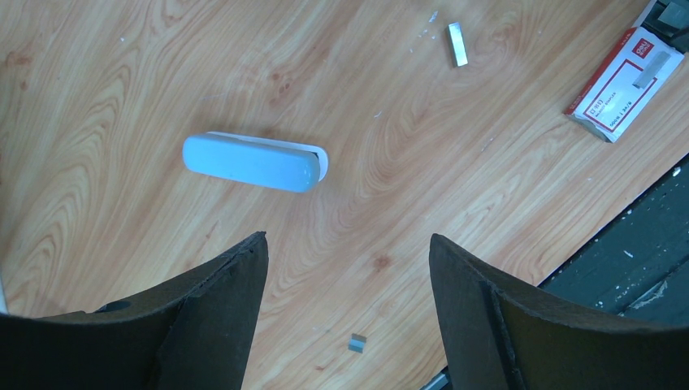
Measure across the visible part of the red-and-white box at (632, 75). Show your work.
True size ~ 4.1 cm
Endpoints: (607, 55), (654, 93)
Size in the image = sqrt((654 - 607)**2 + (93 - 55)**2) = 60 px
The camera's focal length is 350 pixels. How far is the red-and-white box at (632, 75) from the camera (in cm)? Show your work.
Distance = focal length * true size / size in the image = 350 * 4.1 / 60 = 23.9 cm
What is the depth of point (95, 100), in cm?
29.3
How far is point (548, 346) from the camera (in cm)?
6.1
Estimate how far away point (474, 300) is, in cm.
9.5
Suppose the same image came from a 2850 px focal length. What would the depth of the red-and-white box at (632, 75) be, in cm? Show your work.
Distance = focal length * true size / size in the image = 2850 * 4.1 / 60 = 194.7 cm
